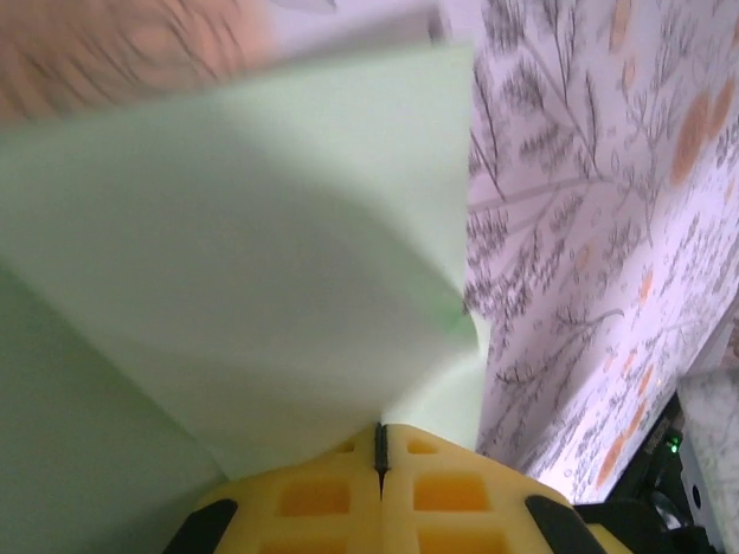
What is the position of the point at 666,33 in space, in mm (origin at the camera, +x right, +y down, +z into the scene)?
(90, -74, 139)

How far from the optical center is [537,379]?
15.3 centimetres

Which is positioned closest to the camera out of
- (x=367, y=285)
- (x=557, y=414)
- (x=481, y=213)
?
(x=367, y=285)

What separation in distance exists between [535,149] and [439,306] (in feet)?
0.144

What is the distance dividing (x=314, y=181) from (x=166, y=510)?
0.051m

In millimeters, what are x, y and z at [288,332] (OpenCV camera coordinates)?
(-12, 8, 69)

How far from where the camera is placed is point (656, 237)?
0.204 meters

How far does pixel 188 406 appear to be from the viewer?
6.2cm

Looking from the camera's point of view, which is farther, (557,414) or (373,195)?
(557,414)

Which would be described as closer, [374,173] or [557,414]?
[374,173]

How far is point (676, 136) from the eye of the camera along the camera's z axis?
179mm

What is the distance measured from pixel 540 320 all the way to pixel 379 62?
0.098 meters

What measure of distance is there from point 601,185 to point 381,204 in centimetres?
9.6

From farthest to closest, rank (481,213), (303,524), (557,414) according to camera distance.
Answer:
(557,414) > (481,213) > (303,524)

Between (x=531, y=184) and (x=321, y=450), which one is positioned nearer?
(x=321, y=450)

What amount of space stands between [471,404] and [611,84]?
0.309ft

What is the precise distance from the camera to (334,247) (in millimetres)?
71

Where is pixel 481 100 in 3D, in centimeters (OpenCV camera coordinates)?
(2.1, -3.3, 8.7)

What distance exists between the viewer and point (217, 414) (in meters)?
0.065

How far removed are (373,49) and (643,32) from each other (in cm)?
10.5

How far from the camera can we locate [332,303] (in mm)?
74

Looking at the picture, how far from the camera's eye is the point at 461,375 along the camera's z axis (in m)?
0.112

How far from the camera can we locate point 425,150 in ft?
0.260
